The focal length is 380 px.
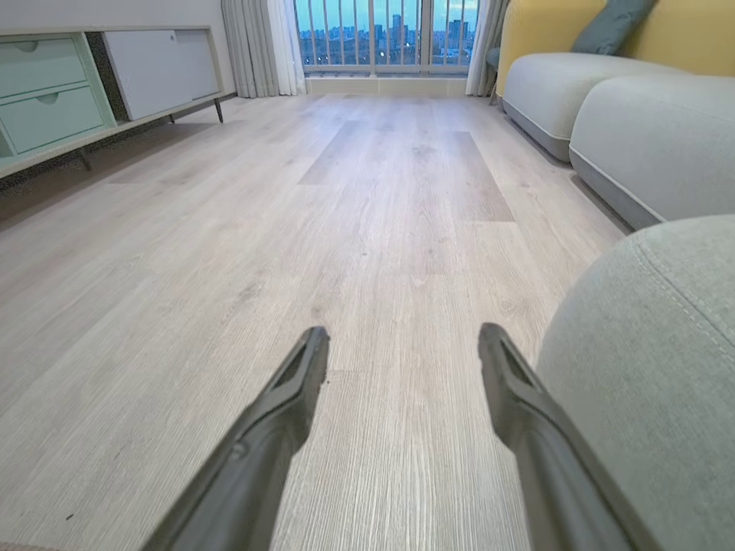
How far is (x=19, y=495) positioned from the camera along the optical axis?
49.9 centimetres

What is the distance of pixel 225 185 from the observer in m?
1.457

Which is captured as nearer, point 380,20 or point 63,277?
point 63,277

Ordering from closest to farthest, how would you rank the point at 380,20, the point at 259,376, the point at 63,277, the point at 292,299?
the point at 259,376 → the point at 292,299 → the point at 63,277 → the point at 380,20

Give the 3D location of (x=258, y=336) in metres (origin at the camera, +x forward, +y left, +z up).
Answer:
(0.732, 0.202, -0.115)

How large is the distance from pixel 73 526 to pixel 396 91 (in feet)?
11.249

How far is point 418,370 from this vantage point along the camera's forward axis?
0.636m

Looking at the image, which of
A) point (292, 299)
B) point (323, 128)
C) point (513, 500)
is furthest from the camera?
point (323, 128)

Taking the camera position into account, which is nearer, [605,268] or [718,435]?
[718,435]

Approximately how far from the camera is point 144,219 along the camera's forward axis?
1219 millimetres

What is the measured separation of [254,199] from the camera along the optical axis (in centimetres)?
132.6

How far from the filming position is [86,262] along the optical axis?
100.6cm

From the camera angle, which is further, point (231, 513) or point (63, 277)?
point (63, 277)

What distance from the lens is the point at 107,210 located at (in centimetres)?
129.6

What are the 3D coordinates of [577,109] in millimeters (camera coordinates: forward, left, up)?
(1354, -786, 623)

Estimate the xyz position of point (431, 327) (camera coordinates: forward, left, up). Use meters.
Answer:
(0.720, -0.123, -0.101)

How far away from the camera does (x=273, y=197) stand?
1.333 metres

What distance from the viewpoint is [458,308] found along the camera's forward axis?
764 millimetres

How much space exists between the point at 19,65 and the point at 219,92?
119.4 centimetres

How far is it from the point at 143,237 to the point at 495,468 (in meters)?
1.077

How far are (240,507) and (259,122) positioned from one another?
8.579ft

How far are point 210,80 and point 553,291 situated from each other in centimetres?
215.8

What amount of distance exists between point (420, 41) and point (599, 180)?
2.821m
